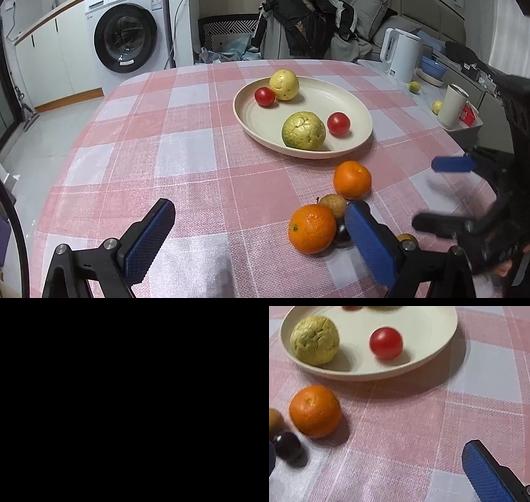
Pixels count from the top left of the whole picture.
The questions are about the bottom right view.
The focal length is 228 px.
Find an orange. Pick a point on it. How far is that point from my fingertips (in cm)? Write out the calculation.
Where the fingertips would meet: pixel (370, 442), depth ≈ 12.9 cm
Orange: pixel (315, 411), depth ≈ 15.3 cm
Ahead = object depth - fingertip depth = 15.3 - 12.9 = 2.4 cm
Right of the fingertips ≈ -3.8 cm
Down from the fingertips ≈ -1.4 cm
Straight-line distance = √(ahead² + right² + down²) = √(2.4² + (-3.8)² + (-1.4)²) = 4.7 cm
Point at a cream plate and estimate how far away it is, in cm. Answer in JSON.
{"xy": [436, 308], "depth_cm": 25.3}
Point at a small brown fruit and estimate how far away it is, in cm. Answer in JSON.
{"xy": [269, 422], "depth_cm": 15.8}
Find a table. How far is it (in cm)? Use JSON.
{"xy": [525, 383], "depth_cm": 18.0}
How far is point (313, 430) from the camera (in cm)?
15.3
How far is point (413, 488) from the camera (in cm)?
13.5
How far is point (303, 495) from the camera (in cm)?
13.9
